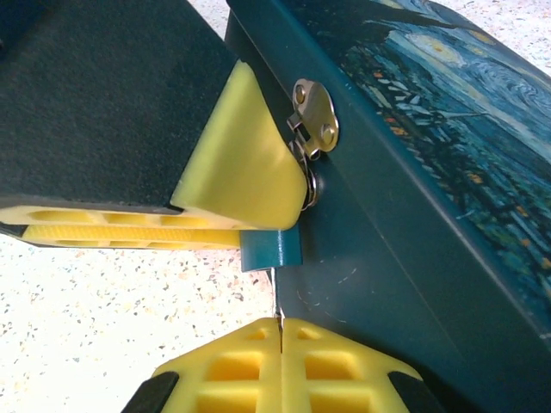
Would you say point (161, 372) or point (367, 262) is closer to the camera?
point (161, 372)

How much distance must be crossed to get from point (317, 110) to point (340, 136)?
0.40 inches

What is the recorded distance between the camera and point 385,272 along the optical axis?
0.276 feet

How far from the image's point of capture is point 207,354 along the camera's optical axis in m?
0.071

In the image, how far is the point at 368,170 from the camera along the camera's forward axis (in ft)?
0.250

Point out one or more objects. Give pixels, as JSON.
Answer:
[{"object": "key", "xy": [275, 294]}]

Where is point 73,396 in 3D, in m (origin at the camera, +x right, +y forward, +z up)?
(-0.104, 0.171, -0.096)

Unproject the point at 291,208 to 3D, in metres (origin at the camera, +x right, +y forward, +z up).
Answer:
(0.004, 0.092, 0.000)

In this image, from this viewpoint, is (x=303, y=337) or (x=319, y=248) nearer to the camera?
(x=303, y=337)

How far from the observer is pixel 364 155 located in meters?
0.077

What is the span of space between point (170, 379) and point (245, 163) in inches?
1.79

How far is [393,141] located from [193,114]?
4.2 cm

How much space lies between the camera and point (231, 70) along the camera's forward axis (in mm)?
72

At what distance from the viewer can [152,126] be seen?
0.063 meters

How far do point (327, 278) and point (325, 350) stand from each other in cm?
3.4

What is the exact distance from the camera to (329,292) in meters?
0.105

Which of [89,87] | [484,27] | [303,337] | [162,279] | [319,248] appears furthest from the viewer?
[484,27]

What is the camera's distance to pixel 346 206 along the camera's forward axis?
0.307 feet
